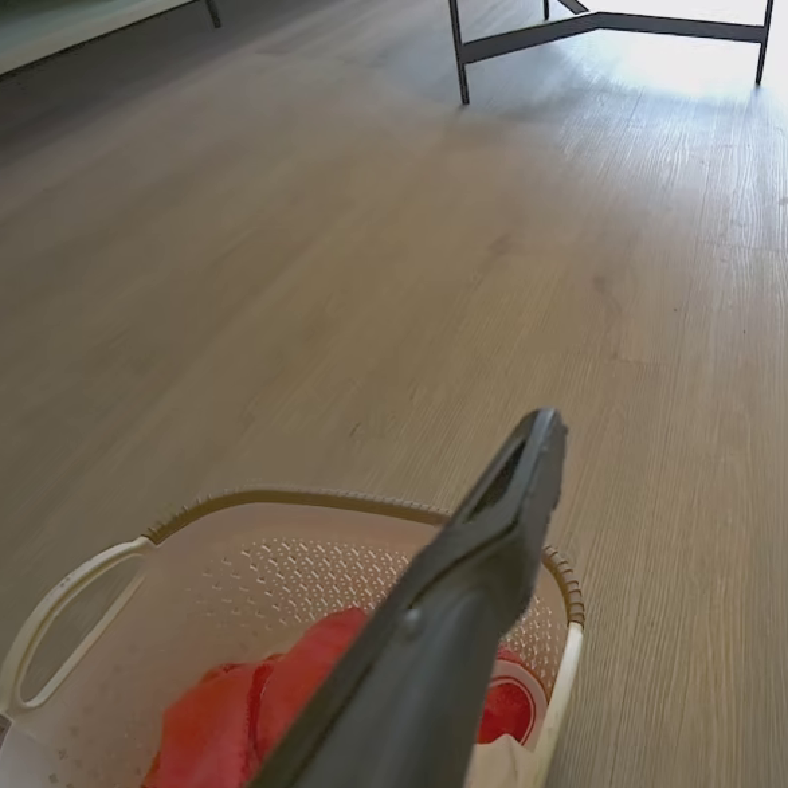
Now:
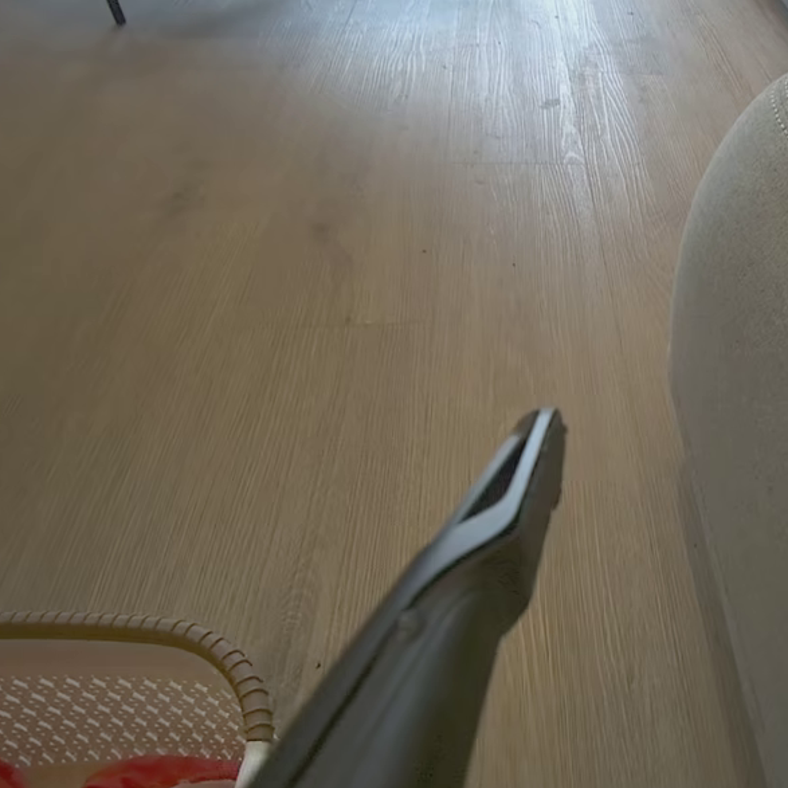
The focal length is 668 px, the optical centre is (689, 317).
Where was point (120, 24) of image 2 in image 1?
[464, 105]
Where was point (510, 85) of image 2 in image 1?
[754, 182]
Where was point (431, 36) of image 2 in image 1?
[692, 134]
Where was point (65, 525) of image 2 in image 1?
[413, 466]
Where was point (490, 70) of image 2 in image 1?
[738, 167]
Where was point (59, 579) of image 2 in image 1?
[407, 502]
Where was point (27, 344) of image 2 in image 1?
[395, 333]
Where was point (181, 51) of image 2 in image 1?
[506, 129]
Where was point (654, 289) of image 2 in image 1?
out of view
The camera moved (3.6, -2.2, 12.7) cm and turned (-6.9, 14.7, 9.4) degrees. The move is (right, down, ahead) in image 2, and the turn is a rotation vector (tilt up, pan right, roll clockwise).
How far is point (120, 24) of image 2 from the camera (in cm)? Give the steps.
Match in image 1: (464, 105)
Lens distortion: too large to triangulate
Depth ≈ 104.7 cm
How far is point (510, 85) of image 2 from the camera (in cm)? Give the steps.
Match in image 1: (754, 182)
Lens distortion: small
Corrected for the turn = (754, 182) rotated by (6.9, -14.7, -9.4) degrees = (550, 99)
Parallax in x = 550 - 510 = 40 px
Pixels from centre = 550 - 689 = -139 px
Depth = (focal length × move right - pixels from centre × move ahead) / parallax = (668 × 3.6 - (-139) × 12.7) / 40 = (2404.8 - (-1765.3)) / 40 = 4170.1 / 40 = 104.3 cm
